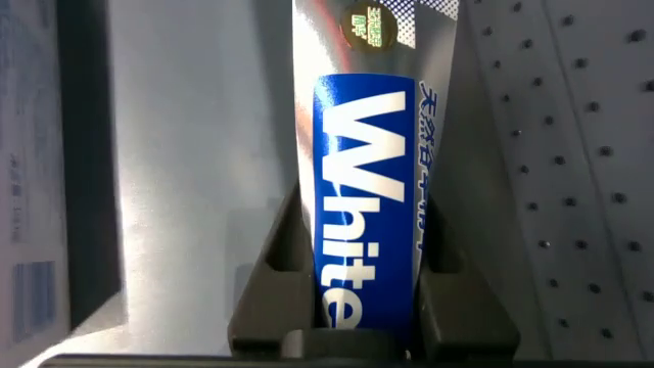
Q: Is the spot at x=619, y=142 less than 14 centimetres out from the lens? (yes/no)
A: no
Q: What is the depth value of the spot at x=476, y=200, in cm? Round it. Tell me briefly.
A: The depth at the spot at x=476, y=200 is 23 centimetres.
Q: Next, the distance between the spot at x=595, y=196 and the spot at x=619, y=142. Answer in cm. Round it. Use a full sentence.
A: The direct distance between the spot at x=595, y=196 and the spot at x=619, y=142 works out to 3 centimetres.
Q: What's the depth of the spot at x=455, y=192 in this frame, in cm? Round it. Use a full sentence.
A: The spot at x=455, y=192 lies at roughly 23 centimetres from the camera.
